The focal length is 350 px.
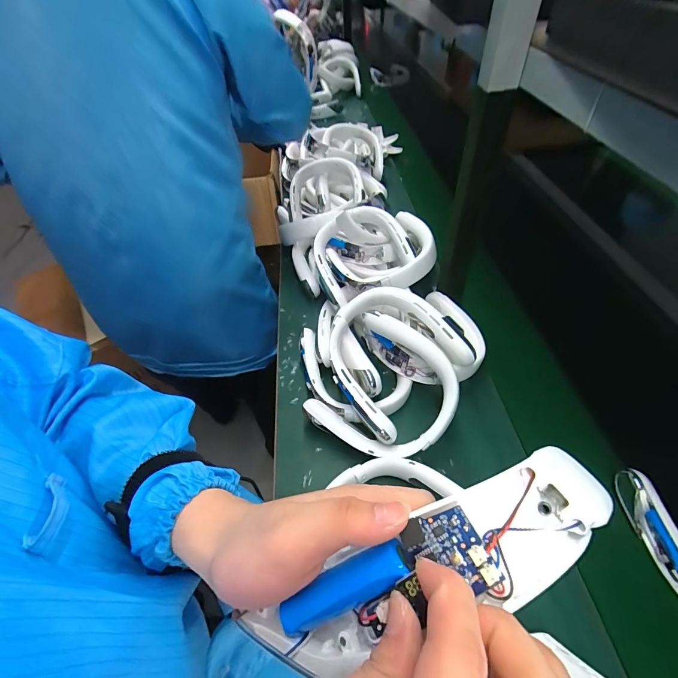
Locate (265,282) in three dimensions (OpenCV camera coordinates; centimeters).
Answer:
(-16.2, -12.4, 77.6)

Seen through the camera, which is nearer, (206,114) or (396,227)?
(206,114)

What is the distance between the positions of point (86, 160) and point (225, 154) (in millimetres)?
207

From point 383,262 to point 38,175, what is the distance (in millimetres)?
603

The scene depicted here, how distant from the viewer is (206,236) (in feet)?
1.979

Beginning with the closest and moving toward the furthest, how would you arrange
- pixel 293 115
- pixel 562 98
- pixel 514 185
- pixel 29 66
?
pixel 562 98
pixel 29 66
pixel 293 115
pixel 514 185

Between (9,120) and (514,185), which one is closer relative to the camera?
(9,120)

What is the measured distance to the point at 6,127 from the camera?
49.5 cm

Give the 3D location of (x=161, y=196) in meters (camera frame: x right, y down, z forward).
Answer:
(-0.274, -0.220, 0.542)

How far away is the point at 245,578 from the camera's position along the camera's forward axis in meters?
0.149

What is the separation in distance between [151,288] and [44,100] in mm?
282

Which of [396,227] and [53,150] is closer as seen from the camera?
[53,150]

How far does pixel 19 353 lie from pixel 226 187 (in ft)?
1.517

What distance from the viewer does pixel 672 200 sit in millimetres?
1421

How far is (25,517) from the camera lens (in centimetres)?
17.3

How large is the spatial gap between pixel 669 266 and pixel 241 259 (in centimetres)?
204.8

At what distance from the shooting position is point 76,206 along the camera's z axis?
1.786 ft

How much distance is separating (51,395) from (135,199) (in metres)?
0.403

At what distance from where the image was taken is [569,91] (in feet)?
1.144

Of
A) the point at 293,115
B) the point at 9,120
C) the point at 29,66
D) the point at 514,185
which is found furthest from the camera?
the point at 514,185

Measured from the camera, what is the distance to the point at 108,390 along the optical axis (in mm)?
294

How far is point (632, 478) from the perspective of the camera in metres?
0.483

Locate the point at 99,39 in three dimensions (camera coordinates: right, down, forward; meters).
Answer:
(-0.293, -0.367, 0.430)
